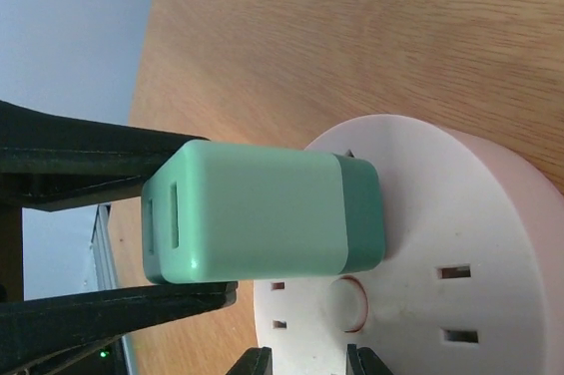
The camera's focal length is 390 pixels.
the green adapter breadth (mm) = 25
the green adapter size along longest axis (mm) = 55
